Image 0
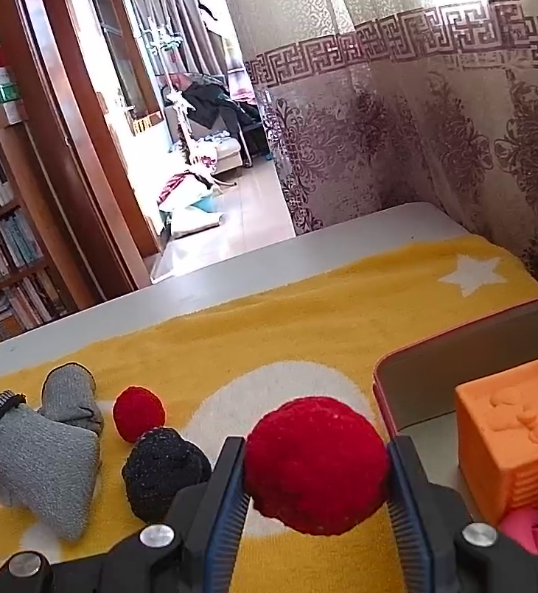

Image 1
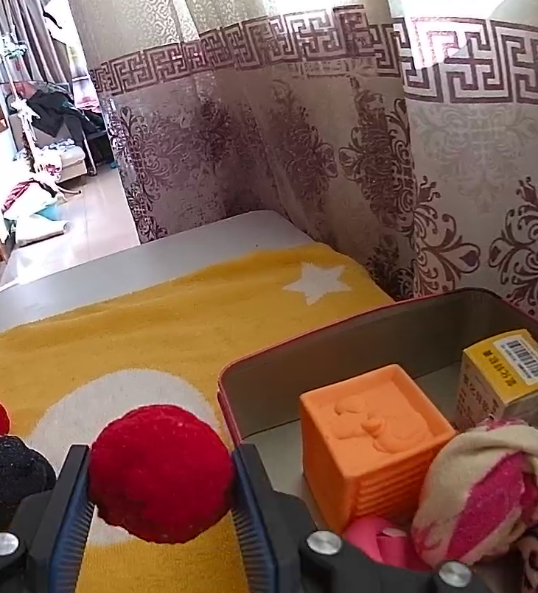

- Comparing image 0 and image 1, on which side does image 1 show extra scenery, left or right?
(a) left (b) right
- b
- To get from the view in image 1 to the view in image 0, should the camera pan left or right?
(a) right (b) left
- b
